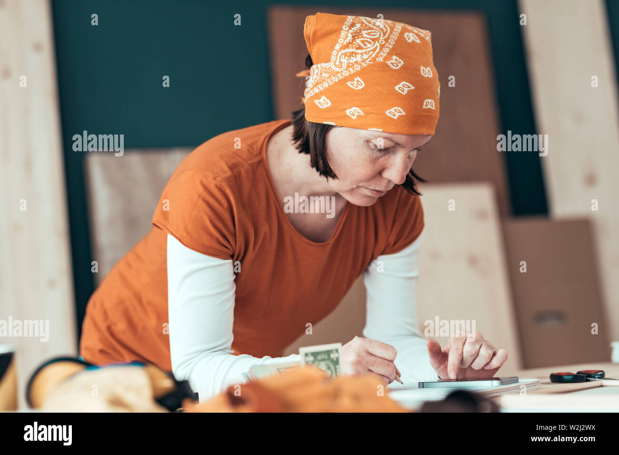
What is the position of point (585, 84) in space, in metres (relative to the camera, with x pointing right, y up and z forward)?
(1.70, 0.88, 3.53)

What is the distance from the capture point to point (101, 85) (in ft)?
10.3

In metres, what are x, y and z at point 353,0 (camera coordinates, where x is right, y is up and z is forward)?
(0.28, 1.42, 3.59)

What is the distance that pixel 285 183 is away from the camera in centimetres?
135

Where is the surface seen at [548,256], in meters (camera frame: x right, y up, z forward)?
(1.38, -0.17, 3.30)

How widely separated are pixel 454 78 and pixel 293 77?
1011 mm

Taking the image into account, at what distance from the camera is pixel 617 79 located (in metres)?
3.66

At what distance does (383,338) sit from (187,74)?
228cm

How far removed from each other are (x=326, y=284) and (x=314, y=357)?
62 centimetres

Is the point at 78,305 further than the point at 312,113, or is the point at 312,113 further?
the point at 78,305

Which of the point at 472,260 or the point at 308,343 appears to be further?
the point at 472,260

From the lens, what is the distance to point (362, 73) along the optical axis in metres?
1.19

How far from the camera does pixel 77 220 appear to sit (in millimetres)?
3020

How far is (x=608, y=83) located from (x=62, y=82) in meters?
3.19

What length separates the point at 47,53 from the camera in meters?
2.97

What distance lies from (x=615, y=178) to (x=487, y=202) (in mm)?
835

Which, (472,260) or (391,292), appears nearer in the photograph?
(391,292)

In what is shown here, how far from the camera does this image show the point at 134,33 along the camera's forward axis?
3215mm

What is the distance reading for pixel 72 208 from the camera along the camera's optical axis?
9.89 ft

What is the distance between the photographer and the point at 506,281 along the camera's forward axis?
3.16 meters

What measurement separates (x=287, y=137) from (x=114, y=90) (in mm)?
2108
